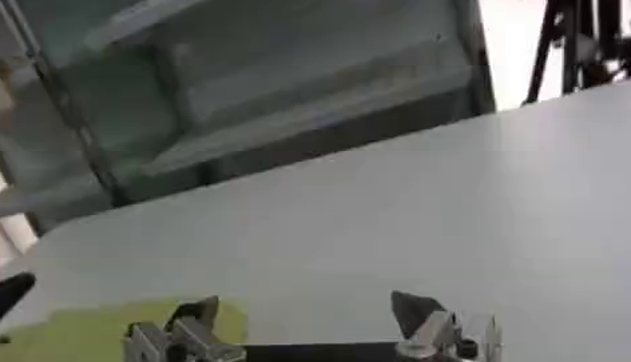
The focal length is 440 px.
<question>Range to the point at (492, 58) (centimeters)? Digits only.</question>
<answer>129.9</answer>
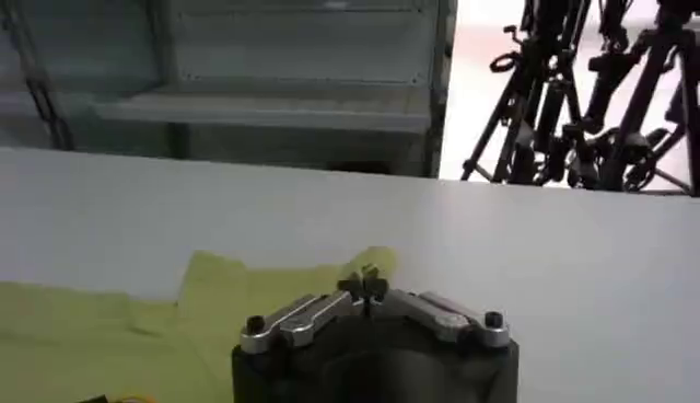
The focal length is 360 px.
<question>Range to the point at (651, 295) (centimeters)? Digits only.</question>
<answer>23.4</answer>
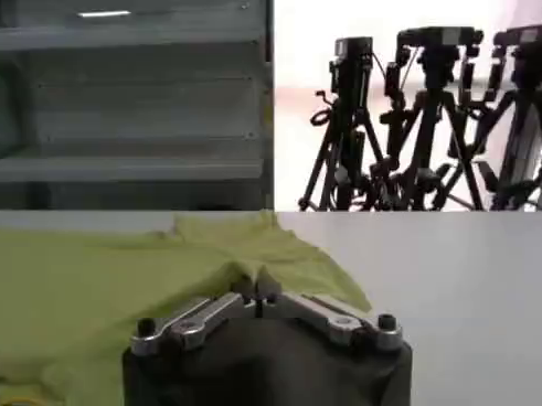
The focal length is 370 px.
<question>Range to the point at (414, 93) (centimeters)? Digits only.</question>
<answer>122.8</answer>
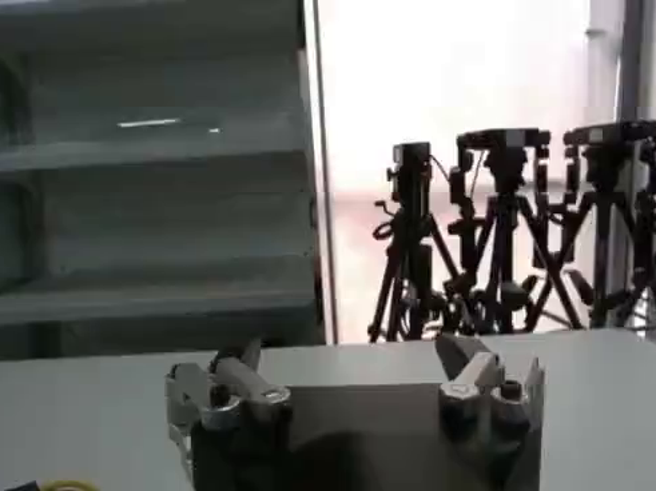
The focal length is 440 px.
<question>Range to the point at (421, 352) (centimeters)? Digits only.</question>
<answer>52.8</answer>
